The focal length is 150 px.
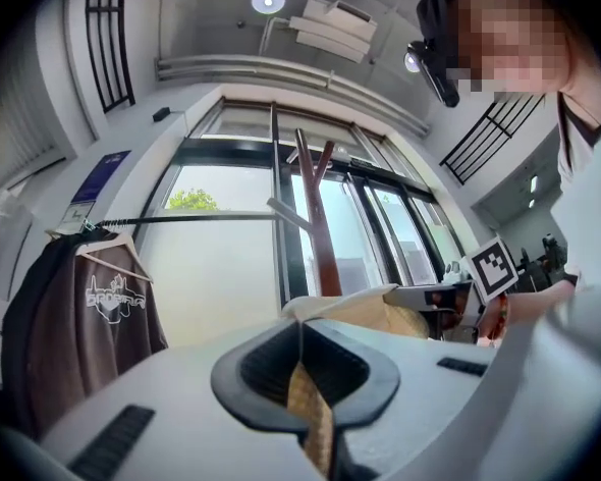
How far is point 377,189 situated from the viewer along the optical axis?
1.670 meters

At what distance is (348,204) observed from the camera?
55.17 inches

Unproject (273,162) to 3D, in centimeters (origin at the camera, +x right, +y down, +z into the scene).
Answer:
(-23.7, -69.0, 126.5)

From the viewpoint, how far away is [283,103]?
7.660 ft

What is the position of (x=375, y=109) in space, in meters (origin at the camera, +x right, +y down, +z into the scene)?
(1.718, -3.005, 2.698)

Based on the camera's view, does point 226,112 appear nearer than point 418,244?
No

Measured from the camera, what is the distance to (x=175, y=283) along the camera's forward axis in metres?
0.714

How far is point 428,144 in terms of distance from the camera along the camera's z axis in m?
3.076

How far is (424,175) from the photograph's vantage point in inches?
89.46

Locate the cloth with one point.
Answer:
(310, 419)

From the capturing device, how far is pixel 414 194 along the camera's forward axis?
78.69 inches

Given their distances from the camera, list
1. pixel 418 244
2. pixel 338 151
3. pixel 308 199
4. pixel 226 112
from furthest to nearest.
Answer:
pixel 226 112
pixel 338 151
pixel 418 244
pixel 308 199

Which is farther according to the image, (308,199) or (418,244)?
(418,244)

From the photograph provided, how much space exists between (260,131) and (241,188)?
1.415 meters

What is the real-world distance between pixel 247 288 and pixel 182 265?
1.368 feet

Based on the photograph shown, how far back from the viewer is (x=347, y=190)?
1498 millimetres

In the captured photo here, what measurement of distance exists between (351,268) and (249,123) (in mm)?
2597

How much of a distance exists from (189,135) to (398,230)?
2.374 metres
